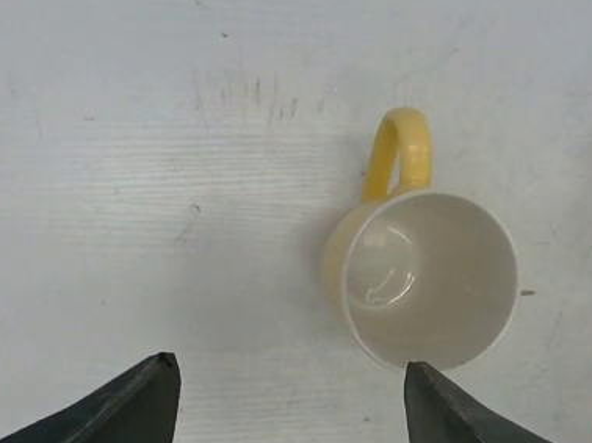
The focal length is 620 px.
**Question:** Which horizontal direction should the mug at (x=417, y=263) be moved so that it is in the centre of the image, not off to one side?
**Answer:** Left.

**Question:** Quick check: is the mug less than 100 millimetres wide?
**Answer:** Yes.

